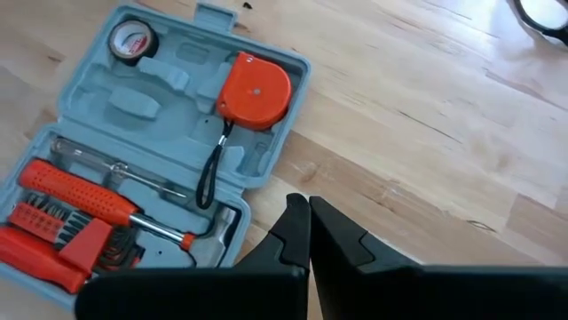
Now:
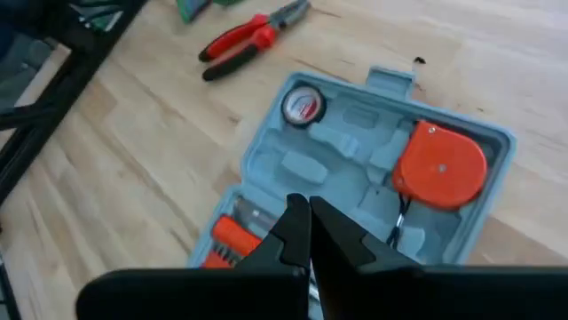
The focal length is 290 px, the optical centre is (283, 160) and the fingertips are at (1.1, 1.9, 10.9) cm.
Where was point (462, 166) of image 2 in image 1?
[273, 89]
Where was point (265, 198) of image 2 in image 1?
[92, 136]
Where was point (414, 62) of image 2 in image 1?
[242, 7]
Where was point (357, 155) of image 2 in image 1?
[187, 88]
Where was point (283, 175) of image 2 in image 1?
[112, 112]
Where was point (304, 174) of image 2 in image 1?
[135, 110]
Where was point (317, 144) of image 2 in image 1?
[147, 79]
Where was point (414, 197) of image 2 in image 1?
[236, 120]
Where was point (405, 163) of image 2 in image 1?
[227, 90]
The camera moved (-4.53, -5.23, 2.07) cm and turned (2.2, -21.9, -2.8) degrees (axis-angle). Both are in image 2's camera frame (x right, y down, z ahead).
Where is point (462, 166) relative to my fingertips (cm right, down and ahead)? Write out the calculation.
In image 1: (273, 89)
Lens distortion: small
Corrected for the turn = (273, 89) rotated by (-2.2, 21.9, 2.8) degrees = (391, 99)
Shift in x = 391 - 462 = -71 px
Pixels from centre = 391 - 283 = 108 px
Depth = (focal length * move right - pixels from centre * move ahead) / shift = (290 * (-4.53) - 108 * 2.07) / (-71) = (-1313.7 - 223.56) / (-71) = -1537.26 / (-71) = 21.7 cm
Right of the camera = (x - centre x) * depth / focal length = (462 - 283) * 21.7 / 290 = 13.4 cm
Down from the camera = (y - centre y) * depth / focal length = (166 - 160) * 21.7 / 290 = 0.4 cm
Offset = (right, down, depth) - fingertips = (13.4, 0.4, 21.7) - (1.1, 1.9, 10.9) = (12.3, -1.5, 10.8) cm
If I closed now, would that point be between the fingertips? no
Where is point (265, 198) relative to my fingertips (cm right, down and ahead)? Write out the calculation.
In image 1: (92, 136)
Lens distortion: small
Corrected for the turn = (92, 136) rotated by (-2.2, 21.9, 2.8) degrees = (225, 145)
Shift in y = 145 - 198 = -53 px
Pixels from centre = 145 - 160 = -15 px
Depth = (focal length * move down - pixels from centre * move ahead) / shift = (290 * (-5.23) - (-15) * 2.07) / (-53) = (-1516.7 - (-31.05)) / (-53) = -1485.65 / (-53) = 28.0 cm
Right of the camera = (x - centre x) * depth / focal length = (265 - 283) * 28.0 / 290 = -1.7 cm
Down from the camera = (y - centre y) * depth / focal length = (198 - 160) * 28.0 / 290 = 3.7 cm
Offset = (right, down, depth) - fingertips = (-1.7, 3.7, 28.0) - (1.1, 1.9, 10.9) = (-2.8, 1.8, 17.1) cm
If I closed now, would that point be between the fingertips? no
